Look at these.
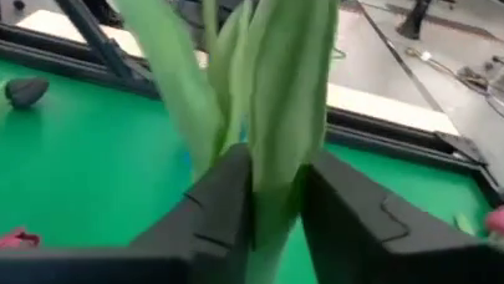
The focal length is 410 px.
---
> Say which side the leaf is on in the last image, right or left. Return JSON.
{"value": "left"}
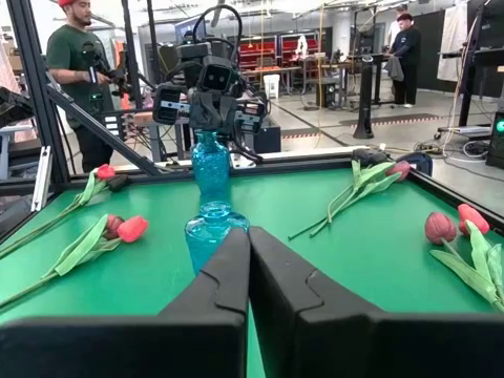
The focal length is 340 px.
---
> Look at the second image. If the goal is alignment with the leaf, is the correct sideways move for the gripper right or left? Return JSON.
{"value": "right"}
